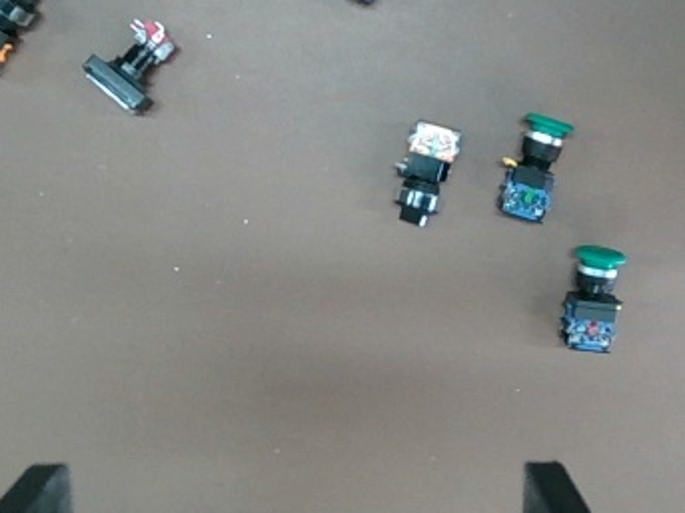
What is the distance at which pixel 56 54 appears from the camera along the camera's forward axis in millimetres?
591

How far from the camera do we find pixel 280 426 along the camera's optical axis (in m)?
0.643

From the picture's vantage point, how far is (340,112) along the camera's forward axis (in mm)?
596

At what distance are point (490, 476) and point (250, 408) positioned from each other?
20.5cm

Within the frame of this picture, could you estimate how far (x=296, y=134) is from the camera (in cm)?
60.0

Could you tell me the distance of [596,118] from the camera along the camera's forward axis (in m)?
0.594

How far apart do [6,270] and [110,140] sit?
13.6 centimetres

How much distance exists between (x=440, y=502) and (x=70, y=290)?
0.349m

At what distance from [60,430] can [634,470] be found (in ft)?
1.554

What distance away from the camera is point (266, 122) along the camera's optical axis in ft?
1.963

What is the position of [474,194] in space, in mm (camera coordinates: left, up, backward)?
(-104, 49, -606)

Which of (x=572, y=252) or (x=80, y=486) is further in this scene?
(x=80, y=486)

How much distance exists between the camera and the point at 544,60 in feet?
1.924

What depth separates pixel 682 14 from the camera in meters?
0.579

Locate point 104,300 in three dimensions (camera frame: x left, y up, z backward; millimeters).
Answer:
(191, -35, -627)

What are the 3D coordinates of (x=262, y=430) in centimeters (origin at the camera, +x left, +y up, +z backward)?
(6.5, -14.2, -64.4)

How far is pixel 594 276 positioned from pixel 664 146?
117 millimetres

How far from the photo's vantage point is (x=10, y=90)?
597mm

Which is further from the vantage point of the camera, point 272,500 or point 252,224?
point 272,500

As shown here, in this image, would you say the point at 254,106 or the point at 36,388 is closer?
the point at 254,106

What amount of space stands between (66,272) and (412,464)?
12.64 inches
